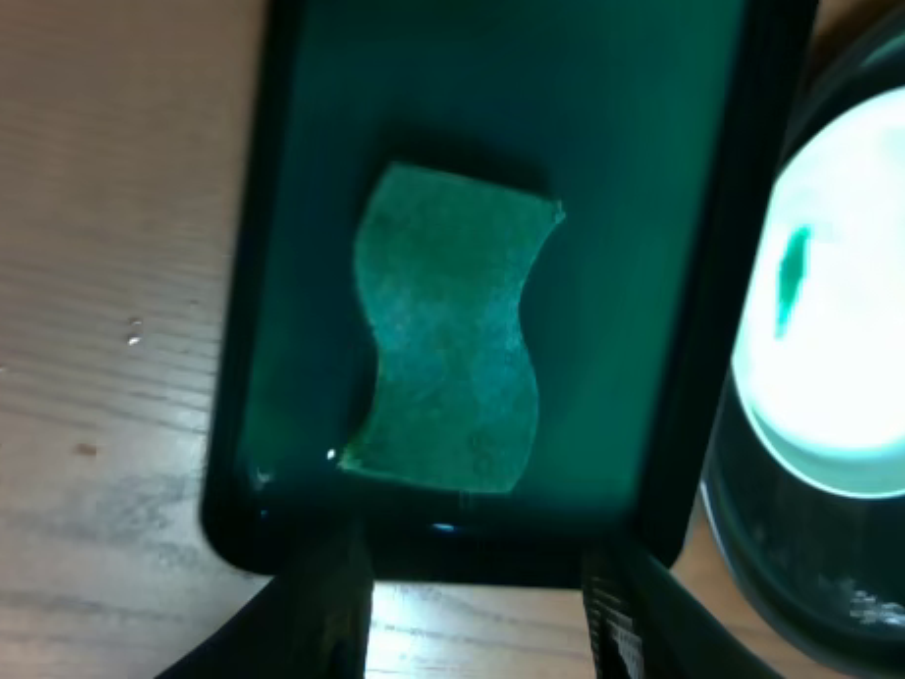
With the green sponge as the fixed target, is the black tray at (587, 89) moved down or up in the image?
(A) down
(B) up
A
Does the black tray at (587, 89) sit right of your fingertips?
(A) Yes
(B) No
A
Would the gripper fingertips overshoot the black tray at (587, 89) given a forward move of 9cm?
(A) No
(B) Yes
A
